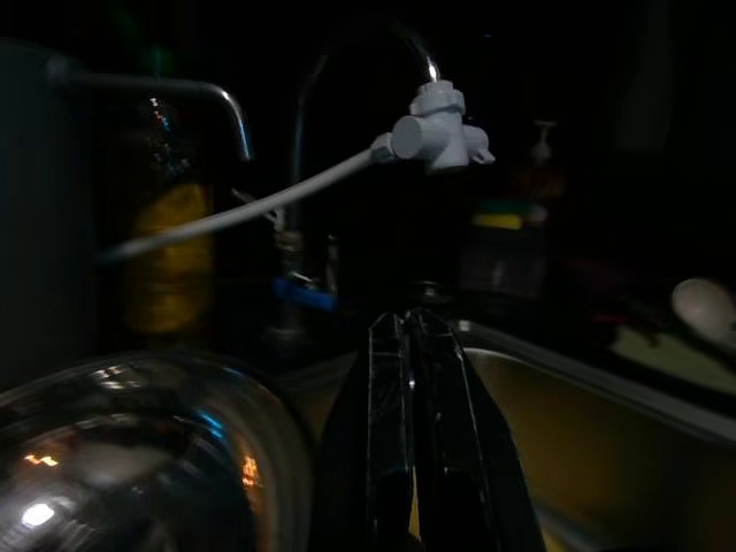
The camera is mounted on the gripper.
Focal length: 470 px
Operator: Depth estimate for the point at (401, 411), please. No need to be exact.
Robot: 7cm
Operator: Give the depth of the point at (163, 223) relative to the camera. No need to be exact.
Robot: 39cm
Operator: How do the point at (370, 152) and the point at (85, 81) compare, which is closer to the camera?
Robot: The point at (85, 81)
Operator: How far away does the point at (603, 337) sit from the point where this was shot? No need to be exact.
Robot: 58cm
Operator: How far off is the point at (158, 314) from whoever took this picture? No need to be exact.
Robot: 40cm
Operator: Report the depth value at the point at (434, 327). No need to be exact.
Robot: 9cm
